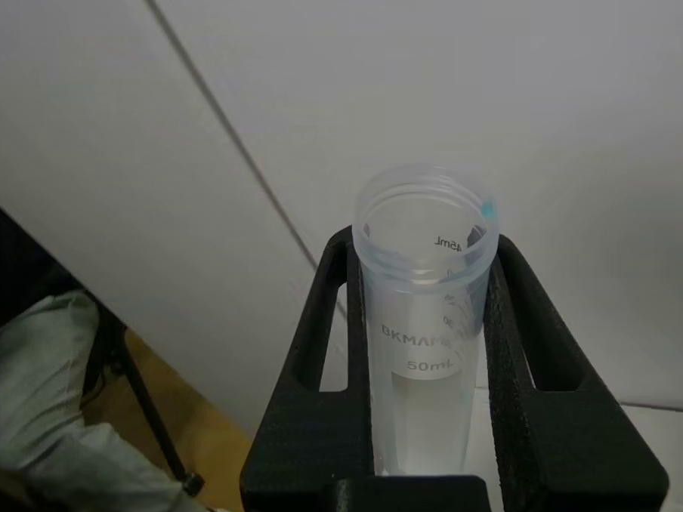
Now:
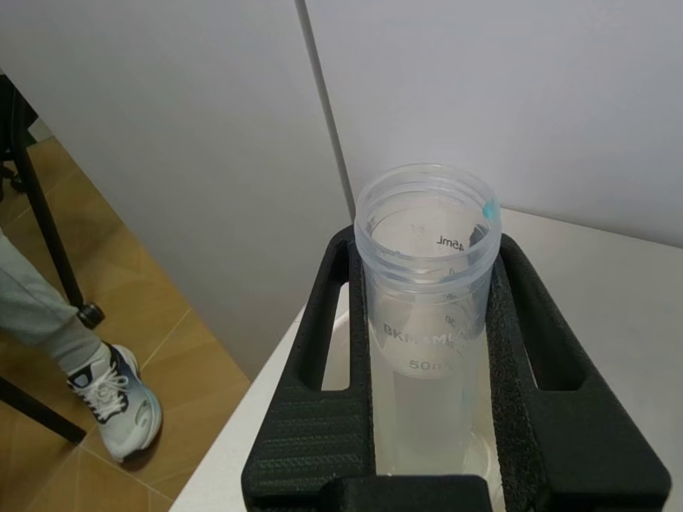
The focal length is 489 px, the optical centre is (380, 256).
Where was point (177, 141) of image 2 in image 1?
[253, 357]
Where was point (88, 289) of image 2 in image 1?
[187, 458]
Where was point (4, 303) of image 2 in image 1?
[124, 492]
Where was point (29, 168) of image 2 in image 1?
[126, 353]
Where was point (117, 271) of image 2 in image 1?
[209, 435]
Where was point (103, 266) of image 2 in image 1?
[196, 433]
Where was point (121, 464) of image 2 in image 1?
out of view
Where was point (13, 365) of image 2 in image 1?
out of view
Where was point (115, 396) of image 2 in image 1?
out of view
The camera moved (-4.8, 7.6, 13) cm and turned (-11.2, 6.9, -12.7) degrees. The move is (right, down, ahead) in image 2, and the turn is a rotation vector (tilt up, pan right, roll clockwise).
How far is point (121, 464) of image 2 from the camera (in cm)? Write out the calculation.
Same point in image 1: out of view, so can't triangulate
Estimated depth ≈ 113.0 cm
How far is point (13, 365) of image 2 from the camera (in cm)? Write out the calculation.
Same point in image 1: out of view, so can't triangulate
Estimated depth ≈ 136.2 cm
